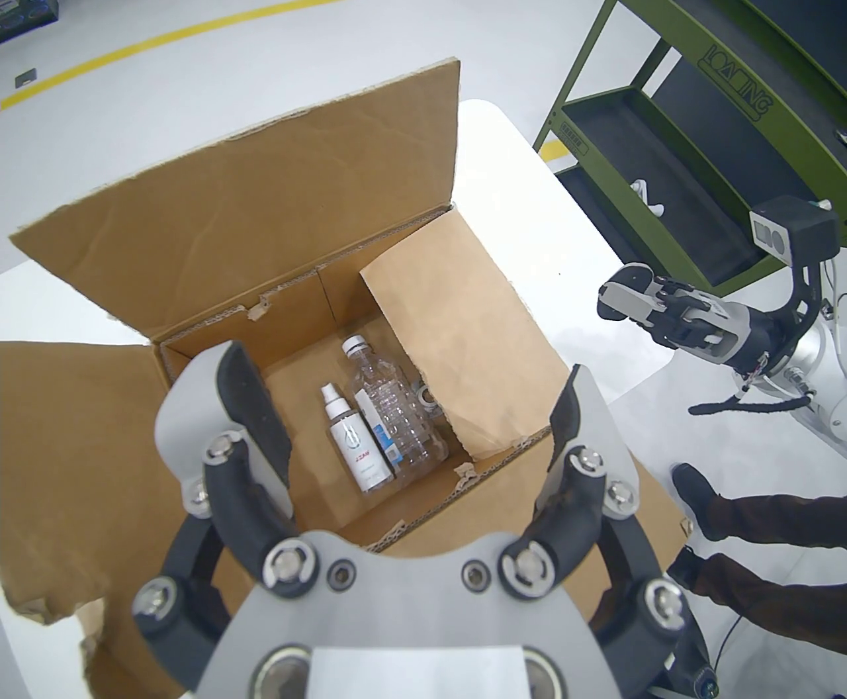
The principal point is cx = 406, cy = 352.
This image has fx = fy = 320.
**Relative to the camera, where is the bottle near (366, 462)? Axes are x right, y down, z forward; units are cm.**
(-5.0, 12.0, 34.6)

